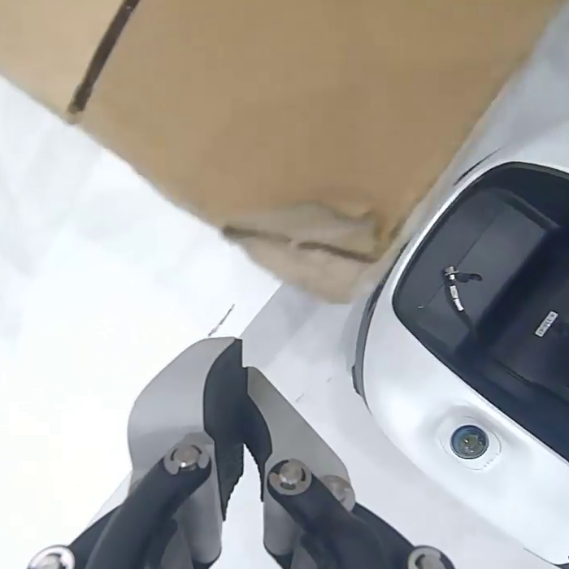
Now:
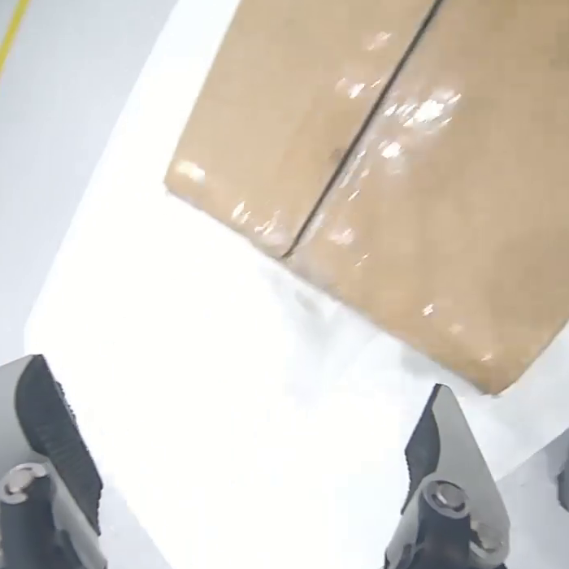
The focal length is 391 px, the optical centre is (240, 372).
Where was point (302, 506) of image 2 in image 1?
[52, 398]
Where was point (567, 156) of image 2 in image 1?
out of view
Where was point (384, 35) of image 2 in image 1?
out of view
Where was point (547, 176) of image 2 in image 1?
out of view
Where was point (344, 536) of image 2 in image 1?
[103, 423]
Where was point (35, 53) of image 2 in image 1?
out of view
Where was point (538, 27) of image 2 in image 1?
out of view
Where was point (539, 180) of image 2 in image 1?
out of view
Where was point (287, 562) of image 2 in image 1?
[47, 471]
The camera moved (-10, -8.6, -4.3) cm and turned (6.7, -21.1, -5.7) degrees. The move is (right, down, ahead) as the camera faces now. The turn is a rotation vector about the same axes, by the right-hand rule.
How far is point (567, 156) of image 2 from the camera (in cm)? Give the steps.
Same point in image 1: out of view, so can't triangulate
Depth ≈ 14.8 cm
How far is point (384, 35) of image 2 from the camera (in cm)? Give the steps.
Same point in image 1: out of view, so can't triangulate
Depth ≈ 17.4 cm
